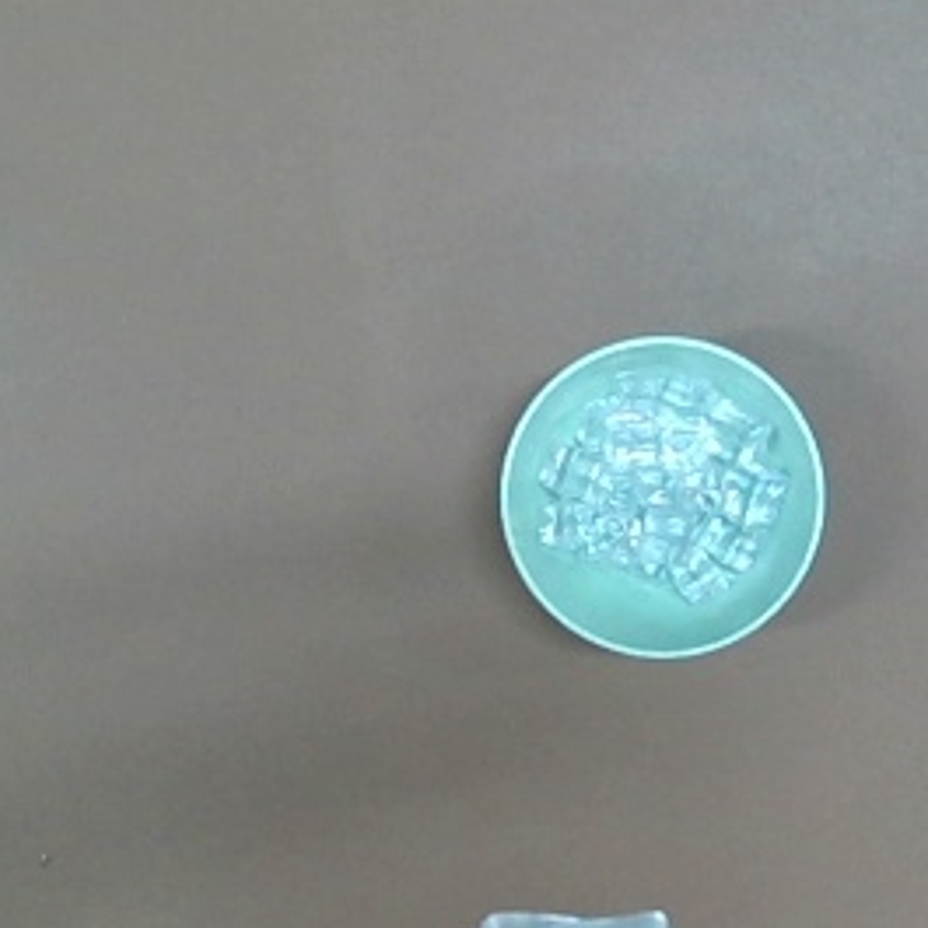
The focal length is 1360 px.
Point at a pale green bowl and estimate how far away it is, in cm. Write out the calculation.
Position in the image: (635, 618)
Edge pixels: (502, 497), (824, 497)
Span in pixels = 824 - 502 = 322 px
Actual span: about 13.5 cm
Distance = focal length * actual span / span in pixels = 1360 * 13.5 / 322 = 57.0 cm
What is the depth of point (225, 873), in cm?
65.3
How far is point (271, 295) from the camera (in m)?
0.60
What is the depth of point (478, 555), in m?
0.62
